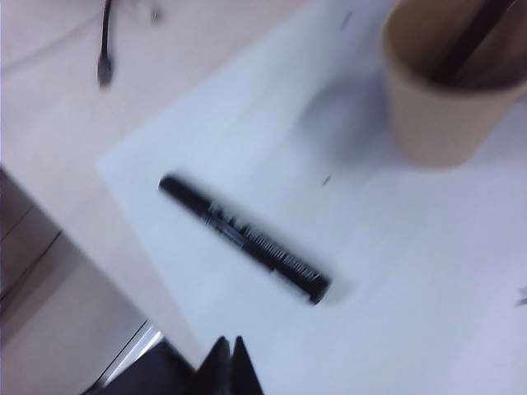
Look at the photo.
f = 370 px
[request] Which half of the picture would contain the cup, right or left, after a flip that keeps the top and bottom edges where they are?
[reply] Left.
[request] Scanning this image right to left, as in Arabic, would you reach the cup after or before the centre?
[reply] Before.
